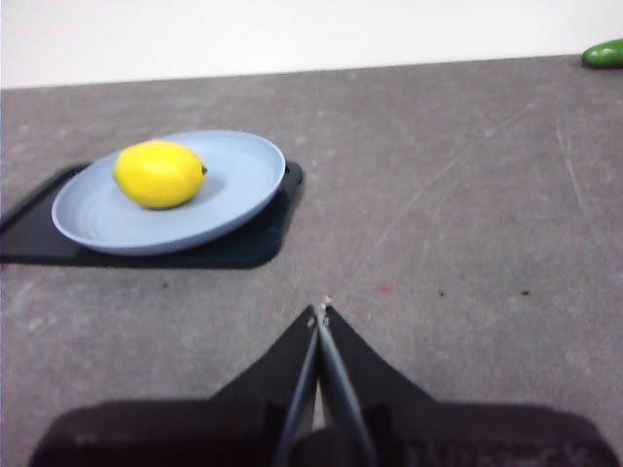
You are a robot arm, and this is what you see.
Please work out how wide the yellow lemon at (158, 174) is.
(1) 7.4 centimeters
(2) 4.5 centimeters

1

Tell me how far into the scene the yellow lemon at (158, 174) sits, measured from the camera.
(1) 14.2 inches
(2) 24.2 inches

1

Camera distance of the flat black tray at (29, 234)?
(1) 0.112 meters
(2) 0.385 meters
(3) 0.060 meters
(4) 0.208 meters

2

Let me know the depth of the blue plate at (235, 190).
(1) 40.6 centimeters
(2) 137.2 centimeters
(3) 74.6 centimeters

1

